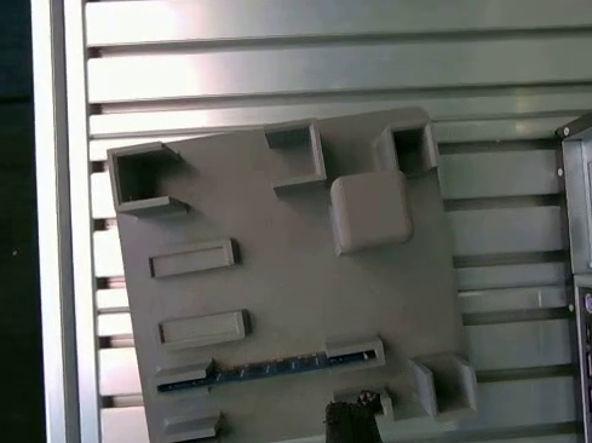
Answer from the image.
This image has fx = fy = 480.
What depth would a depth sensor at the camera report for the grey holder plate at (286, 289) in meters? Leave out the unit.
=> 0.317
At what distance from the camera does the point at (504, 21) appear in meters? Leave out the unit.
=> 0.334
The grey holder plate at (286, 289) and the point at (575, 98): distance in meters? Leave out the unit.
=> 0.244
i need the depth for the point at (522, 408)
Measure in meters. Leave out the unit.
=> 0.316
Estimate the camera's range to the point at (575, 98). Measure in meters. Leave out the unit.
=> 0.330
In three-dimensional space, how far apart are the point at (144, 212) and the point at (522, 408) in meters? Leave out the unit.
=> 0.282
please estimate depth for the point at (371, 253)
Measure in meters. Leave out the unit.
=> 0.318
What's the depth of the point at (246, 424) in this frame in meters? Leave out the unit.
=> 0.313
